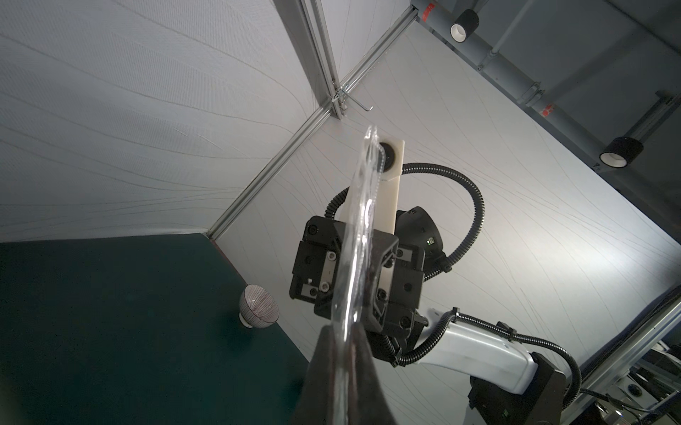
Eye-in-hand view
How far off is the point at 189,263 from whoever took this picture, in inches? Number only.
=> 23.4
The point at 186,239 — depth, in inches? Number only.
=> 25.6
what is distance of the point at 104,125 to the camera
Report lengths in inches. Number only.
=> 13.4
what is distance of the point at 123,346 to the camera
Report lengths in inches. Number only.
=> 14.1
How far away from the viewer does the point at 66,300 sit, in inches? Number only.
=> 13.4
